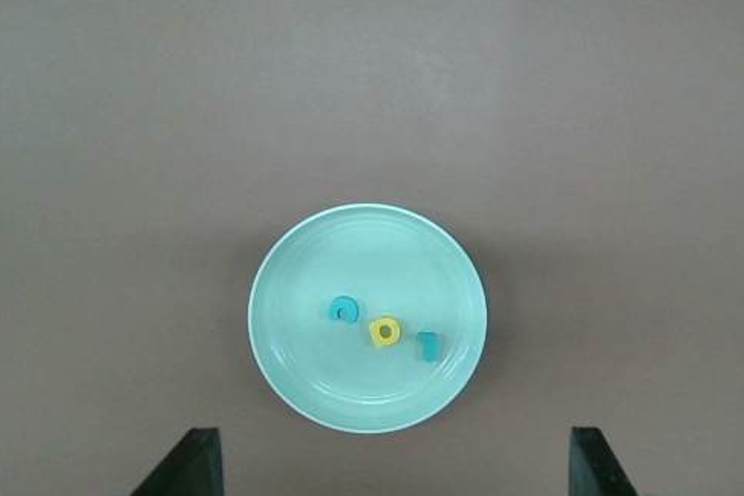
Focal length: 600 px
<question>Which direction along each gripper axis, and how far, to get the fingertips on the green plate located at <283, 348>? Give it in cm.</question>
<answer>Left: 12.0cm, down: 8.1cm, forward: 34.0cm.</answer>
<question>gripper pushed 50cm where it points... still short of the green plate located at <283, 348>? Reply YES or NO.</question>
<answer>NO.</answer>
